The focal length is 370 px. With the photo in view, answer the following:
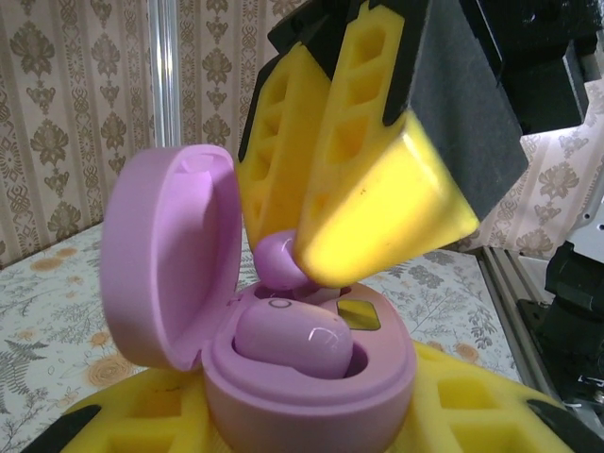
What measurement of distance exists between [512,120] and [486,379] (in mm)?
68

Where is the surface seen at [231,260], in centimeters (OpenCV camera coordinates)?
(-1.9, 0.8, 9.3)

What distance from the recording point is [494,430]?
0.06 meters

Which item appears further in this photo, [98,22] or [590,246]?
[98,22]

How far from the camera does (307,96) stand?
103mm

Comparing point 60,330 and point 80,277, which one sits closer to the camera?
point 60,330

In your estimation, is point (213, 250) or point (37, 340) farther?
point (37, 340)

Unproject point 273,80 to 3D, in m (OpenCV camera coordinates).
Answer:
(-0.010, -0.044, 0.111)

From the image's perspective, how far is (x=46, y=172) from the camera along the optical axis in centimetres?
58.5

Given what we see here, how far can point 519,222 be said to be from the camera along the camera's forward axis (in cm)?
73.5

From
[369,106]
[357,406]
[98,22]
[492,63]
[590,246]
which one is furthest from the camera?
[98,22]

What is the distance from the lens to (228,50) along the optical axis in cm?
75.7

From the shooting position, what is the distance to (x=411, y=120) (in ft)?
0.22

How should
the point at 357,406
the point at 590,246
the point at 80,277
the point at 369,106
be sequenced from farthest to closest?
the point at 80,277 > the point at 590,246 > the point at 369,106 > the point at 357,406

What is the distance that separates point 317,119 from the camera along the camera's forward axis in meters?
0.10

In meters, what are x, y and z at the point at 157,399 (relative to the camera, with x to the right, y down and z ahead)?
(-0.026, 0.030, 0.064)

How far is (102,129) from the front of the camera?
0.68 meters

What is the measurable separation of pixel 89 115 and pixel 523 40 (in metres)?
0.72

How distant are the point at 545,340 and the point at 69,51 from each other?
32.45 inches

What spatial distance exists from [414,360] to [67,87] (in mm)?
714

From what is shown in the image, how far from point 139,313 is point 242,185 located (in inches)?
2.46

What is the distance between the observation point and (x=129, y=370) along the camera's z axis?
1.245 ft

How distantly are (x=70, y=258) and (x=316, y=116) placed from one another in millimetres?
599
